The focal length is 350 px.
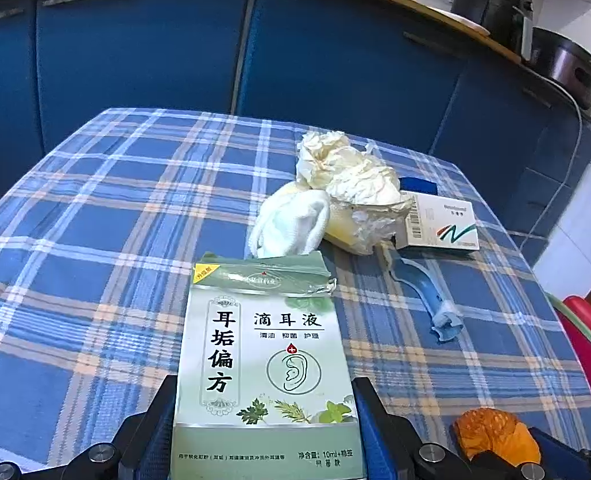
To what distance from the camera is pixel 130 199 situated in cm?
28.0

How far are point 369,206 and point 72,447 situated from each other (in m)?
0.219

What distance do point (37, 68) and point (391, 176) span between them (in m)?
0.635

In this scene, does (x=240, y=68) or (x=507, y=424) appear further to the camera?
(x=240, y=68)

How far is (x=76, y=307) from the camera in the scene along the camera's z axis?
0.597 feet

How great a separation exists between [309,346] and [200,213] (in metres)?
0.193

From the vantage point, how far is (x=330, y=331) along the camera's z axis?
0.124 metres

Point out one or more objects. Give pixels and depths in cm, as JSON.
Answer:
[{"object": "green box", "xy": [267, 369], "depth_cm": 10.7}]

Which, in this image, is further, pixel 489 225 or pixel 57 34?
pixel 57 34

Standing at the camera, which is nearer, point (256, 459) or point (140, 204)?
point (256, 459)

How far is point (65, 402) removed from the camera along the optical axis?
0.134 m

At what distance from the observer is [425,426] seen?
0.556 feet

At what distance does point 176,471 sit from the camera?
77mm

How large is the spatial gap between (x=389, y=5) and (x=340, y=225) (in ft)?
1.857

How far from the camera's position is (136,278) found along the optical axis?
21.2 centimetres

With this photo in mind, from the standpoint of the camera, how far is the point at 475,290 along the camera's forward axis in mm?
286

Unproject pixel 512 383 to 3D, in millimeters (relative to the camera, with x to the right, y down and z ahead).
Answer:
(161, 97, 208)

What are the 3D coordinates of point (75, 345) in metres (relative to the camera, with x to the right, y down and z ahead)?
(-0.121, 0.055, 0.162)
